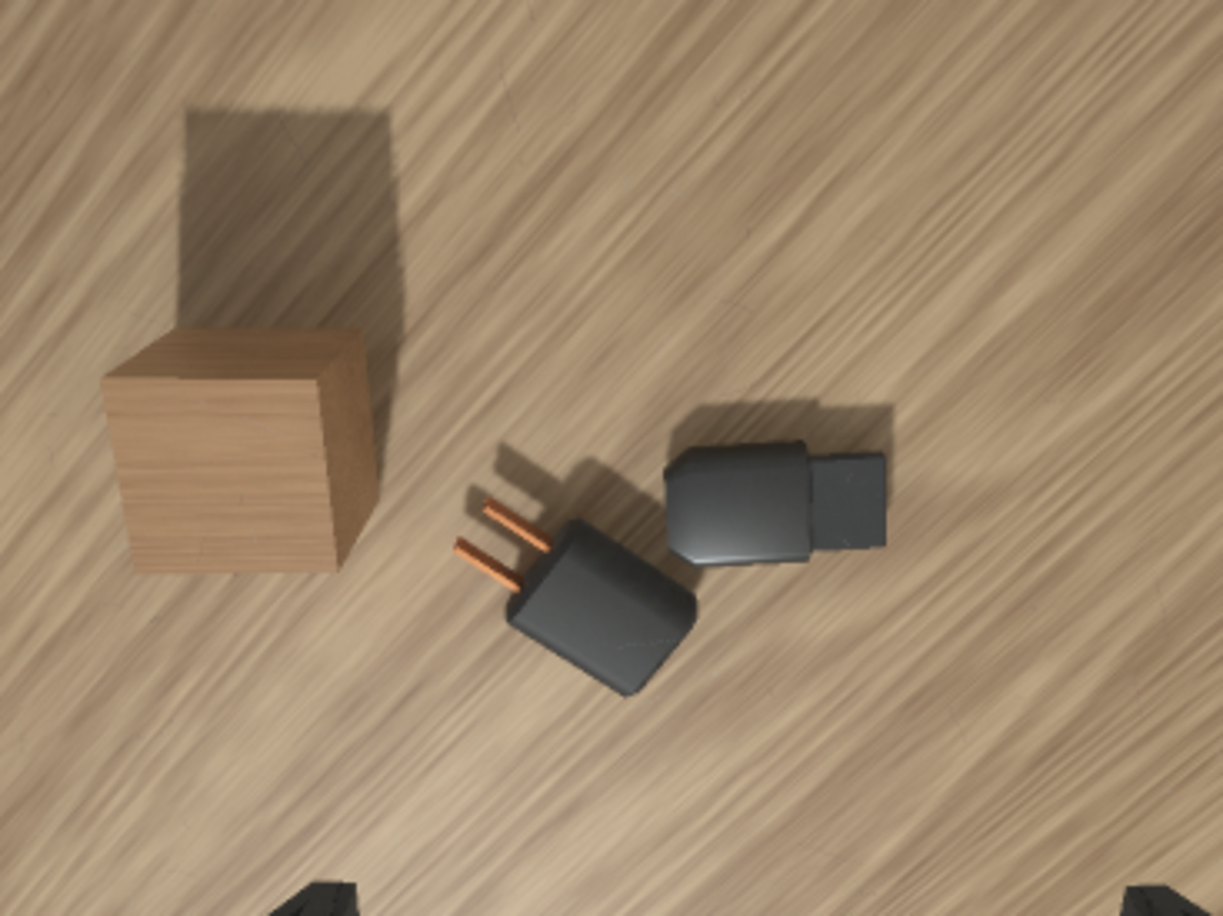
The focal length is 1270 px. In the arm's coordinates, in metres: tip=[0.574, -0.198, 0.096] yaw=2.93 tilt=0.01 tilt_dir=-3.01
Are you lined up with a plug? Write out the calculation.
Plug: pixel (771, 504)
Where the gripper would land: (706, 495)
Gap right in the image ≈ 0.015 m
Gap up in the image ≈ -0.003 m
Image right, in the arm's axes = (cos(yaw), sin(yaw)) = (cos(2.93), sin(2.93)) = (-0.978, 0.210)
Image up, in the arm's axes = (-sin(yaw), cos(yaw)) = (-0.210, -0.978)
Move = gap right · image right + gap up · image up = 0.015 · (-0.978, 0.210) + (-0.003) · (-0.210, -0.978) = (-0.014, 0.006) m
Goal = tip + move = (0.574, -0.198) + (-0.014, 0.006) = (0.560, -0.192) m
Distance to move = √((-0.014)² + 0.006²) = 0.015 m
Lined up (within 0.02 m)? 0.015 < 0.02, so yes
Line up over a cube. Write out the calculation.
Cube: pixel (244, 448)
Where the gripper would land: (706, 495)
Gap right in the image ≈ -0.093 m
Gap up in the image ≈ 0.021 m
Image right, in the arm's axes = (cos(yaw), sin(yaw)) = (cos(2.93), sin(2.93)) = (-0.978, 0.210)
Image up, in the arm's axes = (-sin(yaw), cos(yaw)) = (-0.210, -0.978)
Move = gap right · image right + gap up · image up = -0.093 · (-0.978, 0.210) + 0.021 · (-0.210, -0.978) = (0.087, -0.040) m
Goal = tip + move = (0.574, -0.198) + (0.087, -0.040) = (0.661, -0.238) m
Distance to move = √(0.087² + (-0.040)²) = 0.096 m
Lined up before moving (within 0.02 m)? 0.096 ≥ 0.02, so no
